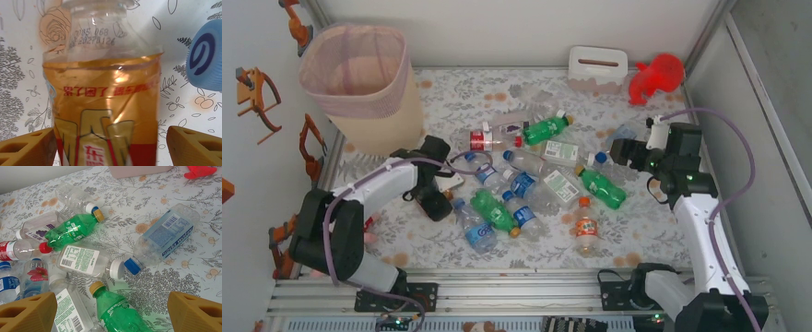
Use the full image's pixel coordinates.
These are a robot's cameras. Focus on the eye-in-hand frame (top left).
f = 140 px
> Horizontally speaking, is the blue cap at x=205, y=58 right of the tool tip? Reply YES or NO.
YES
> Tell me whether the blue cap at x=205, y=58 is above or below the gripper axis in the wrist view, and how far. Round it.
2 inches up in the tool frame.
